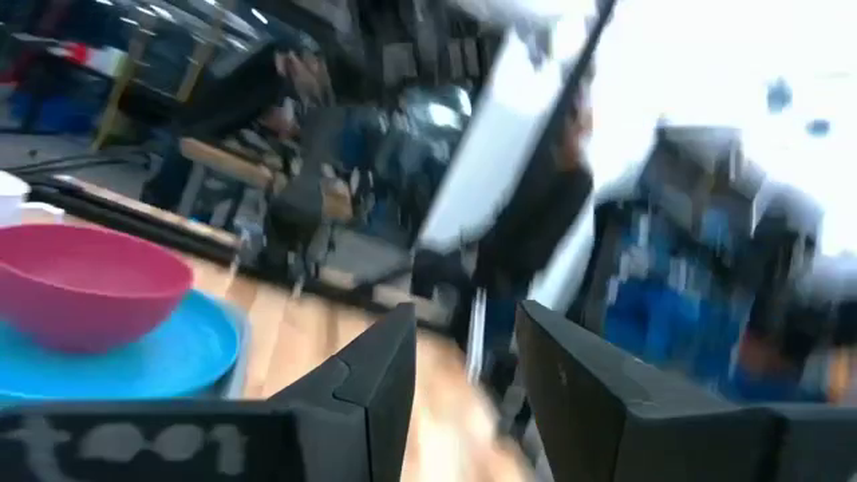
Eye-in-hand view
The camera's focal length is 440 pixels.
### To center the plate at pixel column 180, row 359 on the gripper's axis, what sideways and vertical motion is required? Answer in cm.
Left: 25.8 cm / down: 19.4 cm

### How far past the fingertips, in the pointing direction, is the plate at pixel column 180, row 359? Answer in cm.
26.1 cm

